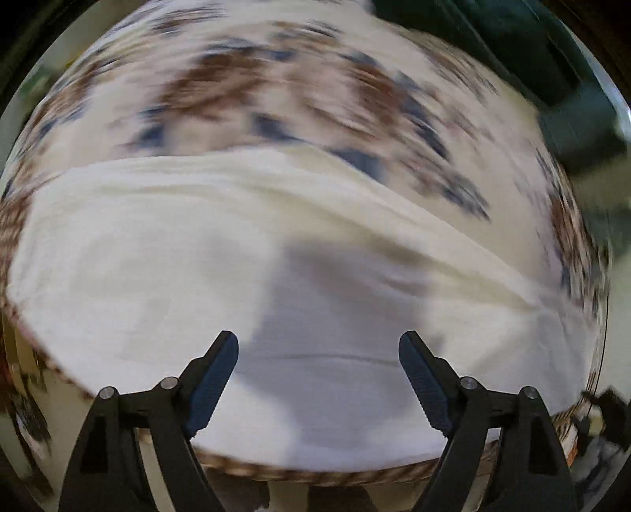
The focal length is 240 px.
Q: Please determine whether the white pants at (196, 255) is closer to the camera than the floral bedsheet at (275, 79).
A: Yes.
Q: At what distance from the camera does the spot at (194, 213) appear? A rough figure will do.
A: Around 18 centimetres.
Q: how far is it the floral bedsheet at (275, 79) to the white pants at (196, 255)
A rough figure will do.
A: Around 23 centimetres.
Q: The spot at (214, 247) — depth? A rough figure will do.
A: Around 18 centimetres.
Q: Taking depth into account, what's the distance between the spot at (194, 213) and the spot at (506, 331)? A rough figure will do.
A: Around 33 centimetres.
